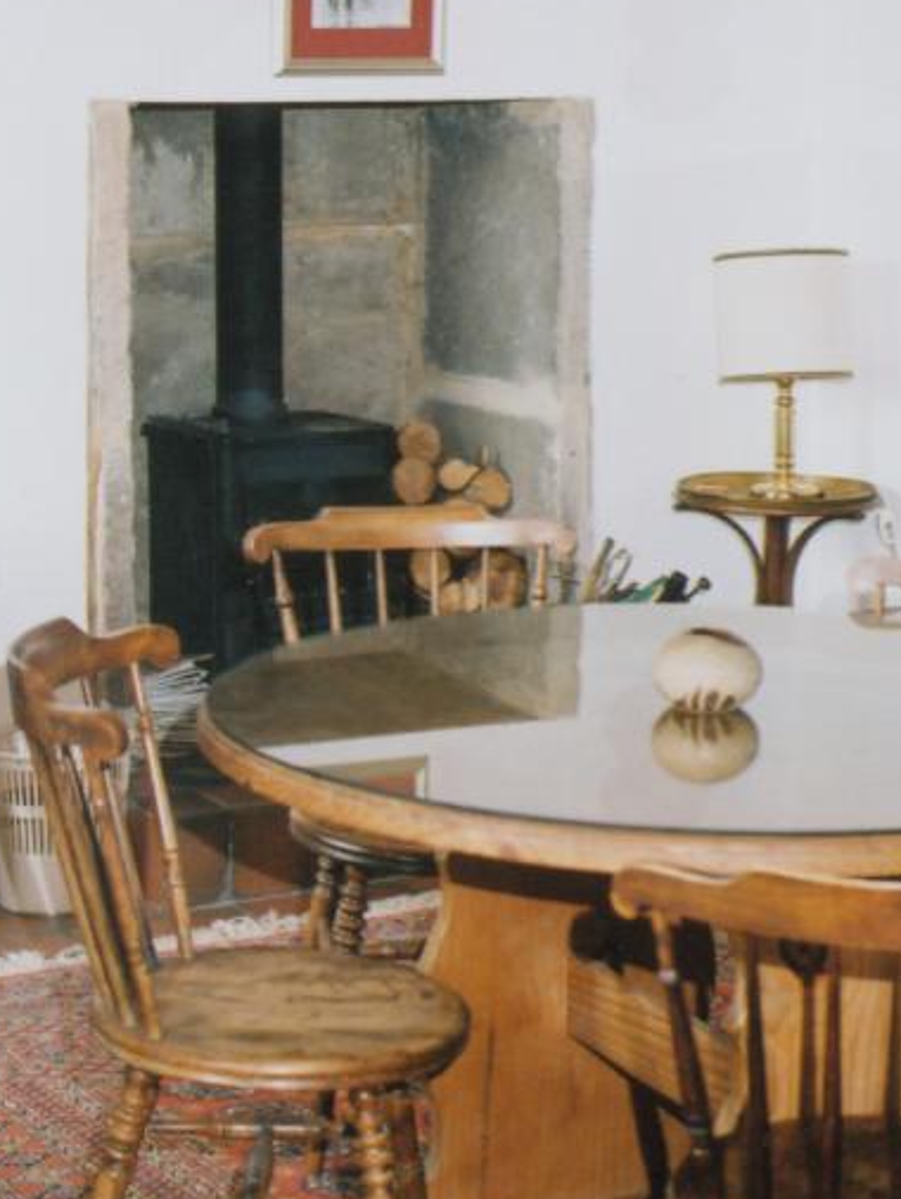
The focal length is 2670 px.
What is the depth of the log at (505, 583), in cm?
647.3
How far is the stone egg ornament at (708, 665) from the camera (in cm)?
347.5
